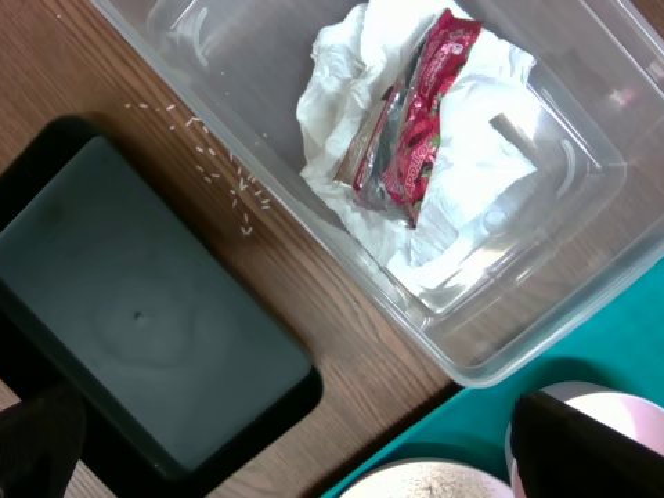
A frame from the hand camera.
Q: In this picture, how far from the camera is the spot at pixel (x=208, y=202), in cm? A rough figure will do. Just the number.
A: 34
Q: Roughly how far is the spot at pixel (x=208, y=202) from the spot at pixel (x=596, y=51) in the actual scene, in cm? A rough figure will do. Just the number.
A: 27
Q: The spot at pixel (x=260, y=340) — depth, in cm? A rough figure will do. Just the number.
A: 35
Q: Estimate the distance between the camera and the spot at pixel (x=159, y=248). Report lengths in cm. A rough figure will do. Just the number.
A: 34
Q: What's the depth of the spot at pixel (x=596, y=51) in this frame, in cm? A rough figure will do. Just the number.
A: 26
